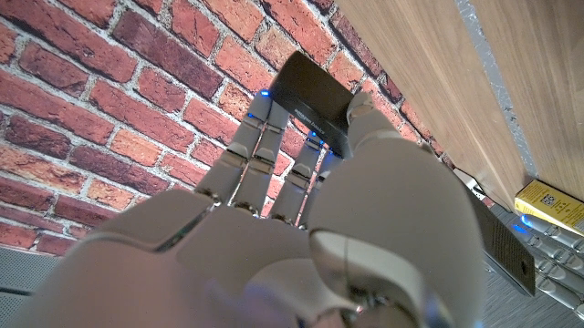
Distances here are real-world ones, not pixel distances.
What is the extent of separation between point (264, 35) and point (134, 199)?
481 mm

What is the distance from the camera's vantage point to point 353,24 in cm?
44.0

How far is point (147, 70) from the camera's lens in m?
0.397

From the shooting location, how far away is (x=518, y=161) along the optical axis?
40.8 centimetres

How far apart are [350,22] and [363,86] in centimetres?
13.7

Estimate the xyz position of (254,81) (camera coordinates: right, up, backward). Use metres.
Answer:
(-0.093, 0.185, -0.454)

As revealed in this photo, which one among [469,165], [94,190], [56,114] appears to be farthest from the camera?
[469,165]

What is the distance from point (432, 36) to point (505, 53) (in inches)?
3.77

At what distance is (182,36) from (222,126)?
173 millimetres

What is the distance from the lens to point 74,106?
1.298 ft

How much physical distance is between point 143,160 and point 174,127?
0.357 feet

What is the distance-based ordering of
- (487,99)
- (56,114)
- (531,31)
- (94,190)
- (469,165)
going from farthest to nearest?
(469,165) → (94,190) → (56,114) → (487,99) → (531,31)

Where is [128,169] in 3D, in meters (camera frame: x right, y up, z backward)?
(-0.391, 0.002, -0.473)

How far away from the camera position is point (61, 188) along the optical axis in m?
0.458

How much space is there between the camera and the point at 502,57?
0.808 feet

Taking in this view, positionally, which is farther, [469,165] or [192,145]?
[469,165]

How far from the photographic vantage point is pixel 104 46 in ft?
1.204

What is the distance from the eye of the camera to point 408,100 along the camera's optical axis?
0.561 meters

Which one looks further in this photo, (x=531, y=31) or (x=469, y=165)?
(x=469, y=165)

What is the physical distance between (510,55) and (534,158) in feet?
0.793

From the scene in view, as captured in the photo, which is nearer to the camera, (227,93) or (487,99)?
(487,99)

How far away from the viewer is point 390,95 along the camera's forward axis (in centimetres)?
55.2

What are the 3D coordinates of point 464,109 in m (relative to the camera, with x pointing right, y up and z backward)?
(0.331, 0.111, -0.400)
